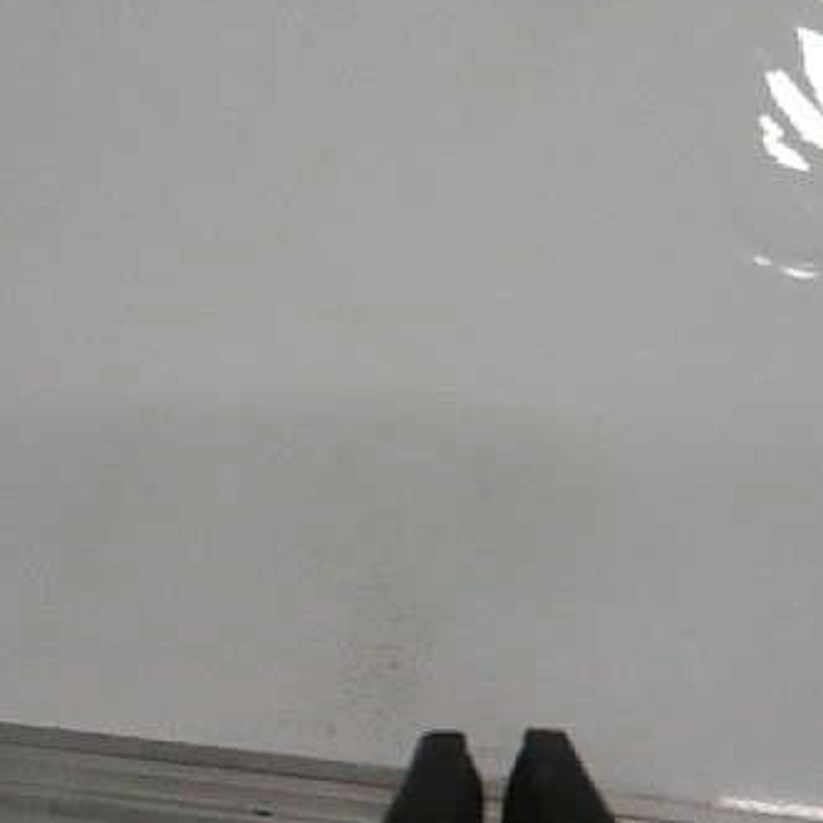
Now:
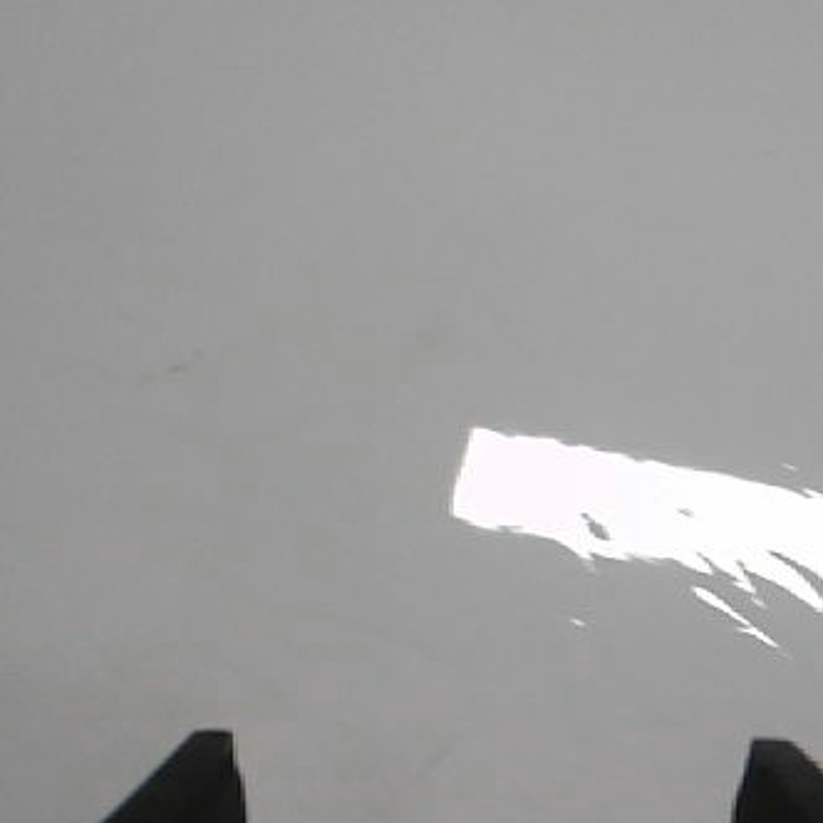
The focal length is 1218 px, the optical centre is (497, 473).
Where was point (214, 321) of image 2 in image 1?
out of view
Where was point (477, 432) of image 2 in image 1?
out of view
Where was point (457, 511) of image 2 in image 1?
out of view
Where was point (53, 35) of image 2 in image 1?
out of view
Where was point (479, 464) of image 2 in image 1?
out of view
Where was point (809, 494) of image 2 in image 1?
out of view
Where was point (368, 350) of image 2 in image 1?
out of view
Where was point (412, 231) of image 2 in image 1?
out of view
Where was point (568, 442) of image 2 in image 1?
out of view
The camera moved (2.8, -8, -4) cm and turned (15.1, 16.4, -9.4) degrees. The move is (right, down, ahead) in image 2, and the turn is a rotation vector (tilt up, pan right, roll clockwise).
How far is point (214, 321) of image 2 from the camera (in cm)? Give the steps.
Match in image 1: out of view, so can't triangulate
Depth ≈ 25.1 cm
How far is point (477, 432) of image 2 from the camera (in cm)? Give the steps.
Match in image 1: out of view, so can't triangulate
Depth ≈ 25.6 cm
